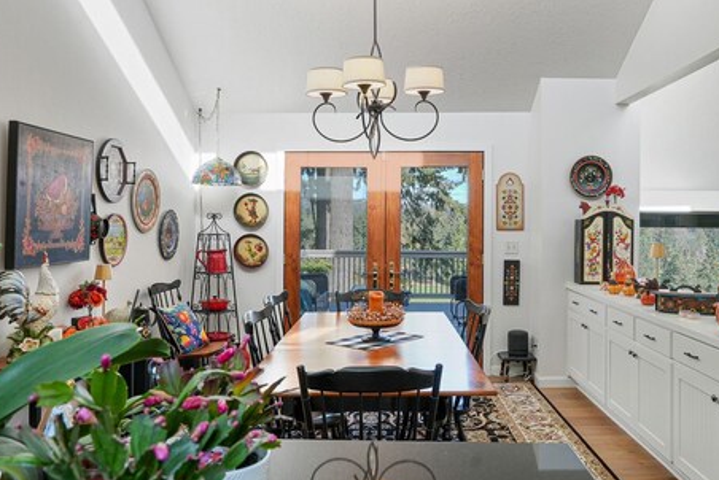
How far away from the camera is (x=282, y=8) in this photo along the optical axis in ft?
14.7

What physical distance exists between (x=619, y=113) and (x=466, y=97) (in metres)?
1.34

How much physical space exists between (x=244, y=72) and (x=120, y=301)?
88.1 inches

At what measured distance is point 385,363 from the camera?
286 centimetres

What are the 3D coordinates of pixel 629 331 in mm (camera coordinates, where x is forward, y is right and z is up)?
(3893, 1753, -593)

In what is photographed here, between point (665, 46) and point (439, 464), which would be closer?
point (439, 464)

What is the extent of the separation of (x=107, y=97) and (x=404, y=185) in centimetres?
290

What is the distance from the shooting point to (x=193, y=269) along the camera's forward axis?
5.86 meters

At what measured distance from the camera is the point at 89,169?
369 centimetres

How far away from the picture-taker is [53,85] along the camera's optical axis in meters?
3.31

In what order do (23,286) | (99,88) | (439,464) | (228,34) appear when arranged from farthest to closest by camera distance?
(228,34), (99,88), (23,286), (439,464)

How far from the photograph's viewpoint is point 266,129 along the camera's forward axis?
5.97 meters

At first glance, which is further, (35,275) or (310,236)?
(310,236)

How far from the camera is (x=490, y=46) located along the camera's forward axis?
4.81 m

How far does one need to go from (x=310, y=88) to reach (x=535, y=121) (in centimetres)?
316

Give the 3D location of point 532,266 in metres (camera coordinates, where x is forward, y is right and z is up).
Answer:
(5.72, 1.64, -0.25)

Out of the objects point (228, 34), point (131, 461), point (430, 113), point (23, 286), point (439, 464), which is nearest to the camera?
point (131, 461)

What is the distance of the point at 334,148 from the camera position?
5.95 meters

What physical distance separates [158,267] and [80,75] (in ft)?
5.87

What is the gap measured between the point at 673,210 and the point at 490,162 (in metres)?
2.09

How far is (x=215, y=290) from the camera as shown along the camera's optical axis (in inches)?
235

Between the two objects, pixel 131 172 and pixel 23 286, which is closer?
pixel 23 286

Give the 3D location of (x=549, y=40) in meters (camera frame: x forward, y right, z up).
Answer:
(4.71, 1.51, 1.58)
